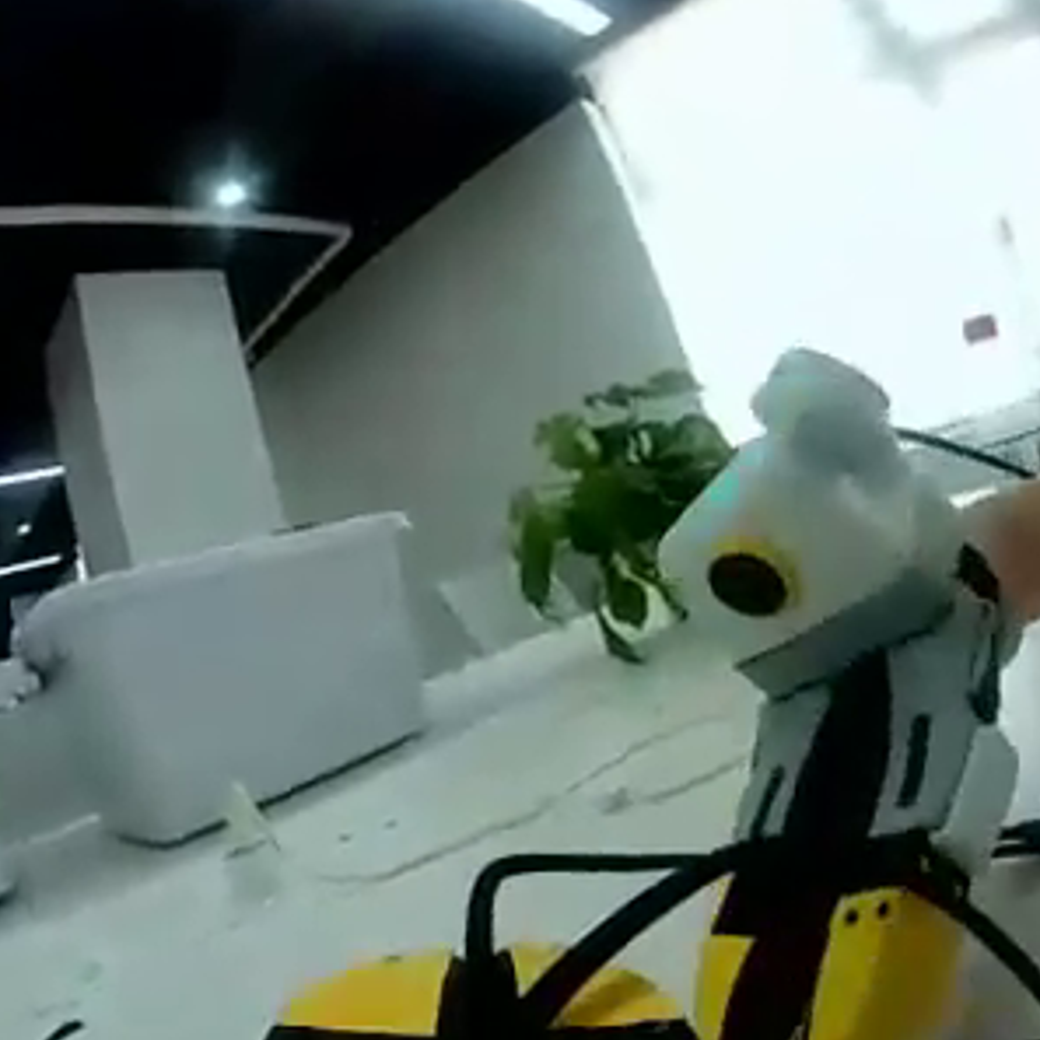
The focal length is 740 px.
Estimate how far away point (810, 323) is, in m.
2.122
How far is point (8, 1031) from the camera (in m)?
0.269
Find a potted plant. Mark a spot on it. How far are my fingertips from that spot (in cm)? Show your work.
Where the fingertips would meet: pixel (470, 876), depth ≈ 12.4 cm
Potted plant: pixel (635, 453), depth ≈ 88.2 cm
Forward = object depth − fingertip depth = 88.2 − 12.4 = 75.8 cm
Right of the fingertips ≈ 18.7 cm
Down from the fingertips ≈ -21.9 cm
Total distance = √(forward² + right² + down²) = √(75.8² + 18.7² + (-21.9)²) = 81.1 cm
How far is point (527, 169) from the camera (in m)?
2.695
